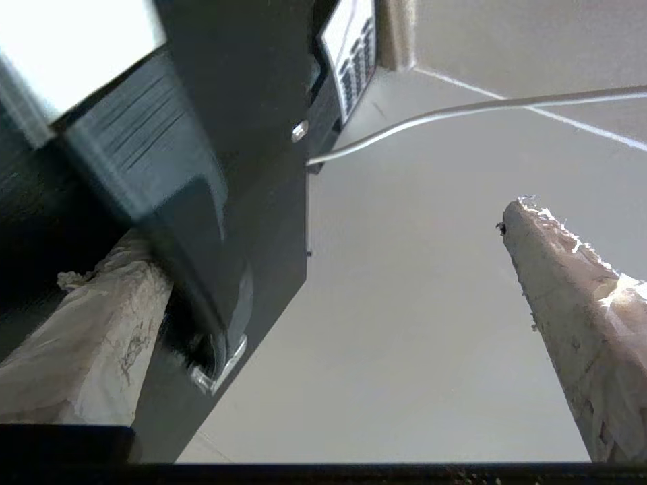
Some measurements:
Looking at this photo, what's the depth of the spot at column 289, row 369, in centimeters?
about 52.7 centimeters
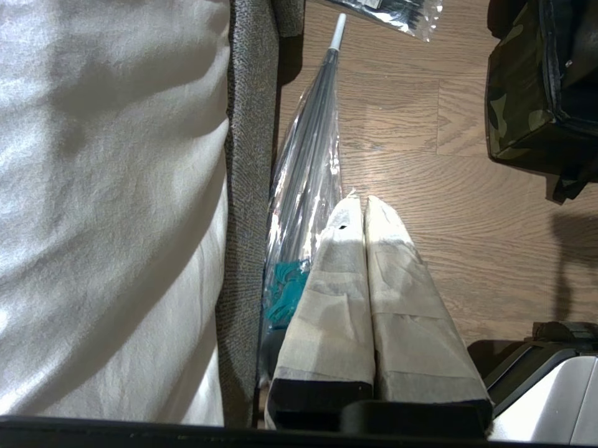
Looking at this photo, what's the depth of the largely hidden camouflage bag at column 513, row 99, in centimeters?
about 57.2 centimeters
